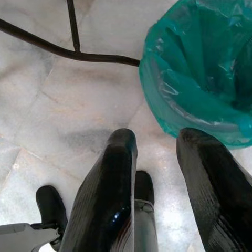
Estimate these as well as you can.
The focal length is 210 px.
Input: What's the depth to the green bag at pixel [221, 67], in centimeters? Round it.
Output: The camera is 51 cm from the green bag at pixel [221, 67].
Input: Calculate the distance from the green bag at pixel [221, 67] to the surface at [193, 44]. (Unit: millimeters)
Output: Roughly 136 mm.
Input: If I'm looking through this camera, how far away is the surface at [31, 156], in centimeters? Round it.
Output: It's roughly 68 cm from the lens.
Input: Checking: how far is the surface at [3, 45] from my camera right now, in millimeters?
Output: It's roughly 756 mm from the lens.
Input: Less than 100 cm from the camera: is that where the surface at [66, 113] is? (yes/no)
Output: yes
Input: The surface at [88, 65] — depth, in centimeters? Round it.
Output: 71 cm from the camera.
